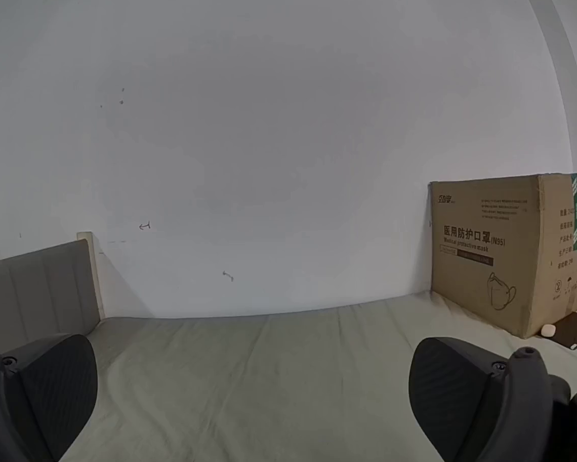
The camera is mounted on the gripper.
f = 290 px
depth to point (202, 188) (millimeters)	1103
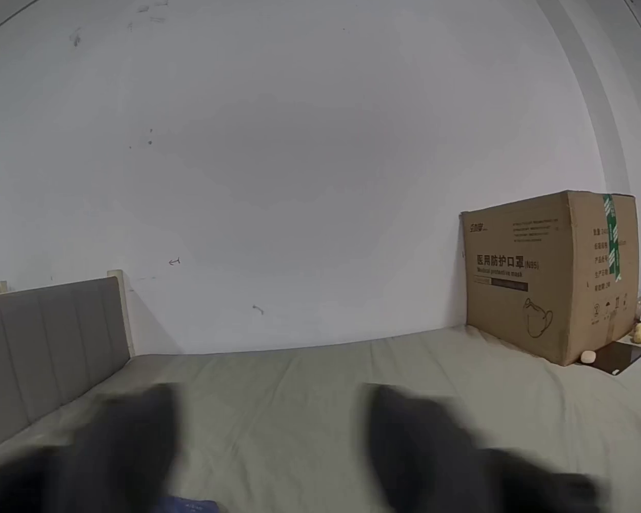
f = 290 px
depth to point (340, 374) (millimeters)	844
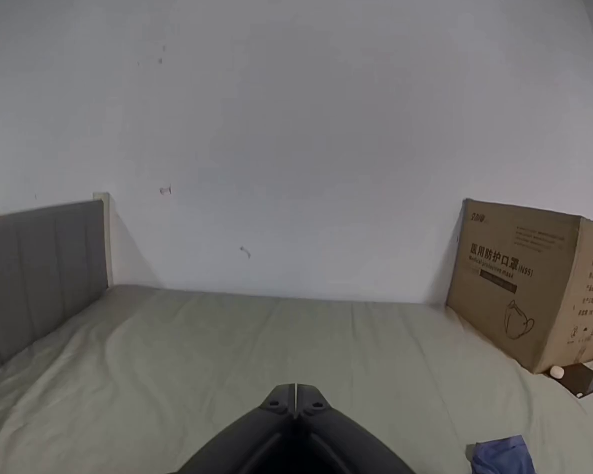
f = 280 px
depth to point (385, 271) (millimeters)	1157
